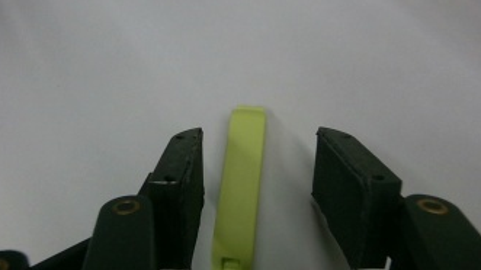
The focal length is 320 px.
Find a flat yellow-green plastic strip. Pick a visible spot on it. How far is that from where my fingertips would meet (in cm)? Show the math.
Where the fingertips would meet: pixel (258, 151), depth ≈ 11.2 cm
Flat yellow-green plastic strip: pixel (239, 199), depth ≈ 10.3 cm
Forward = object depth - fingertip depth = 10.3 - 11.2 = -0.9 cm
Right of the fingertips ≈ -0.7 cm
Down from the fingertips ≈ 1.5 cm
Distance = √(forward² + right² + down²) = √((-0.9)² + (-0.7)² + 1.5²) = 1.9 cm
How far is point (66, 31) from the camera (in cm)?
14.7
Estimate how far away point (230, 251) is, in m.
0.097
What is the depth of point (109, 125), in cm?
12.7
